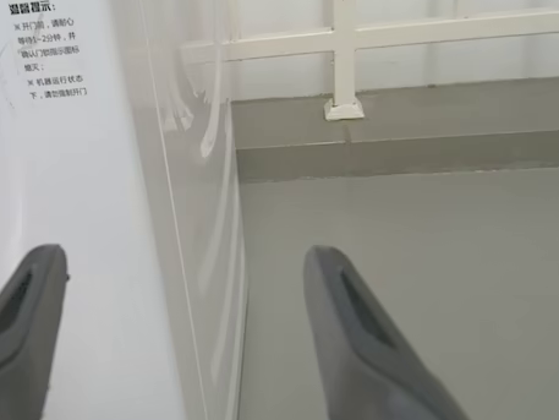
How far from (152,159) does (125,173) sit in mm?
22

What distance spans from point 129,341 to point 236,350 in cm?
32.3

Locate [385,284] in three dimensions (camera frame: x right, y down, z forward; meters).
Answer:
(0.141, 0.102, 0.877)

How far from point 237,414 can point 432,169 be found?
0.649 m

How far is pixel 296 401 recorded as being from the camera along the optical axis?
68.9 cm

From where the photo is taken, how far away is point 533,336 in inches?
30.64

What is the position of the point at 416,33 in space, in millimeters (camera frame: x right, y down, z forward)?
(221, -296, 1067)

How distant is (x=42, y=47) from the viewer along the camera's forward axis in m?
0.261

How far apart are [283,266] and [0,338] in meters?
0.835

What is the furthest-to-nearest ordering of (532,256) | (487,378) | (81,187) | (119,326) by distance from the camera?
1. (532,256)
2. (487,378)
3. (119,326)
4. (81,187)

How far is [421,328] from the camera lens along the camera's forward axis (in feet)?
2.609

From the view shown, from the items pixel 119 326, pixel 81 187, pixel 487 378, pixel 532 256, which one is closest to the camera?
pixel 81 187

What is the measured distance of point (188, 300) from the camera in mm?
388

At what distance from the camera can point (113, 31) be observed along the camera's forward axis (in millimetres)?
261

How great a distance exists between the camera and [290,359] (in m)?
0.747

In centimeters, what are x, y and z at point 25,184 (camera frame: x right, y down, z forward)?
(-13.4, -1.4, 29.9)

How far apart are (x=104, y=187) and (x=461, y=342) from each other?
588 mm

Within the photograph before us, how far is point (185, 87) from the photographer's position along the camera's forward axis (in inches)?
15.75

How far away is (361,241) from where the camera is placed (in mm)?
959

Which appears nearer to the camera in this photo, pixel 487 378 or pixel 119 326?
pixel 119 326

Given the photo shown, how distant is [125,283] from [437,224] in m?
0.749

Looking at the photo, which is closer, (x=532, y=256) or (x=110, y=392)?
(x=110, y=392)
